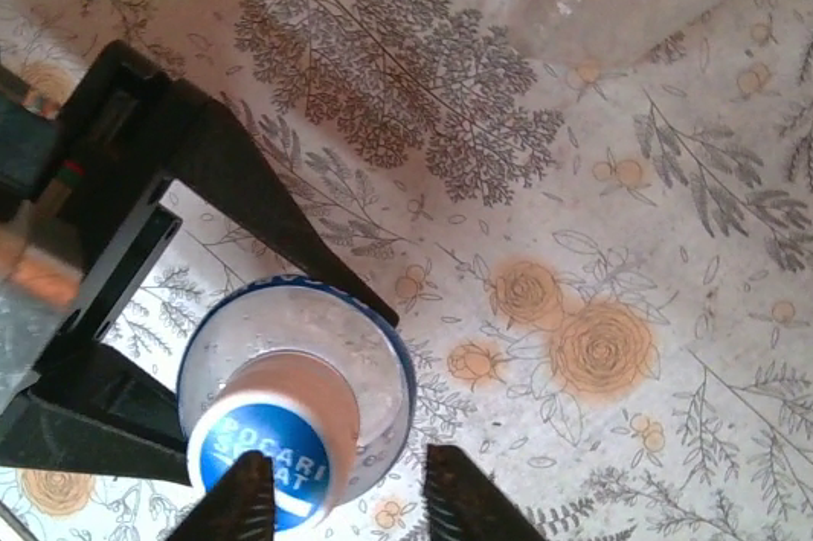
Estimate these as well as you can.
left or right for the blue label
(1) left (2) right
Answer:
1
